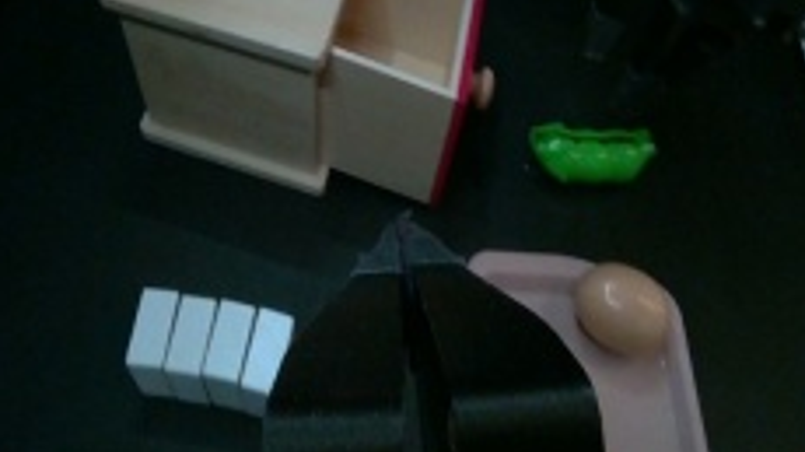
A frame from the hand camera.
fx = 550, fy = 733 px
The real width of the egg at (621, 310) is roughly 5.4cm.
